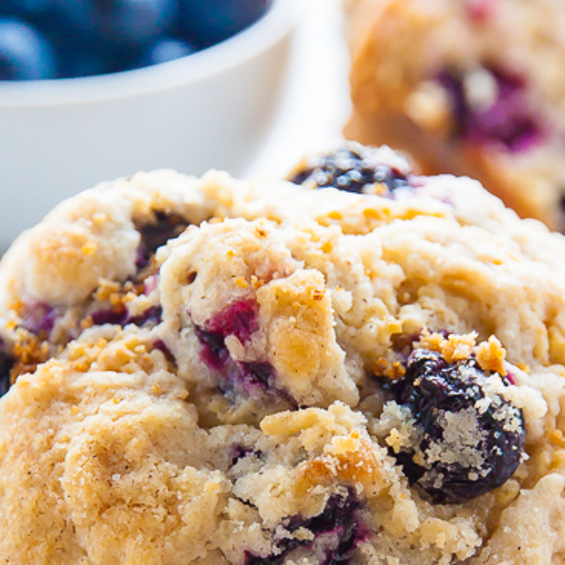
how about the blueberry seen at (458, 428), is it farther than 50 centimetres from the camera
Answer: No.
How far does the camera sit from the point at (290, 236)? Report lengths in cm. Leave out the unit.
Answer: 24.7
Check whether the distance from the camera to the point at (247, 337) is below 60 centimetres.
Answer: Yes.
